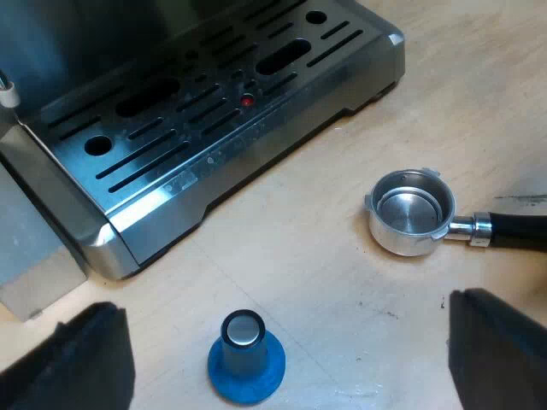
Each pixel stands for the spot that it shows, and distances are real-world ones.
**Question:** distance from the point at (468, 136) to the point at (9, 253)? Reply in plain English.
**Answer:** distance from the point at (468, 136) to the point at (9, 253) is roughly 14.6 inches

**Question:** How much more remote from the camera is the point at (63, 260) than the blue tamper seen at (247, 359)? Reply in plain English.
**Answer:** The distance from the camera to the point at (63, 260) exceeds that to the blue tamper seen at (247, 359) by 1.8 inches.

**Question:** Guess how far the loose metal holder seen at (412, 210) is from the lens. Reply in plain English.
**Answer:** From where the picture was taken, the loose metal holder seen at (412, 210) is about 15.4 inches away.

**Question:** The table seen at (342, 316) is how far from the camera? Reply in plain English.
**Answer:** The table seen at (342, 316) is at a depth of 14.3 inches.

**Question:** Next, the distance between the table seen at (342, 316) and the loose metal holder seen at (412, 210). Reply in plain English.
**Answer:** In the real scene, the table seen at (342, 316) and the loose metal holder seen at (412, 210) are separated by 3.8 inches, point to point.

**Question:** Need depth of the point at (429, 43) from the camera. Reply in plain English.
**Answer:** From the lens, the point at (429, 43) is about 20.7 inches away.

